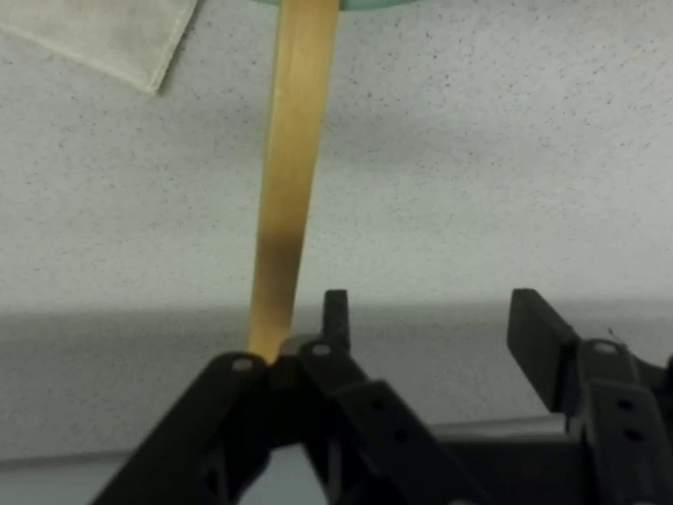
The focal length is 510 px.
How far back from the lens is point [31, 22]? -> Looking through the camera, point [31, 22] is about 21.1 cm away.
How far back from the lens is point [444, 111]? -> Looking through the camera, point [444, 111] is about 29.0 cm away.
How far back from the lens is point [568, 130]? -> Looking through the camera, point [568, 130] is about 31.8 cm away.
How far back from the lens is point [563, 264]? -> Looking through the camera, point [563, 264] is about 46.0 cm away.
How far back from the lens is point [313, 233]? -> Looking through the camera, point [313, 233] is about 36.5 cm away.
How far back from the lens is point [664, 341]? -> Looking through the camera, point [664, 341] is about 56.0 cm away.
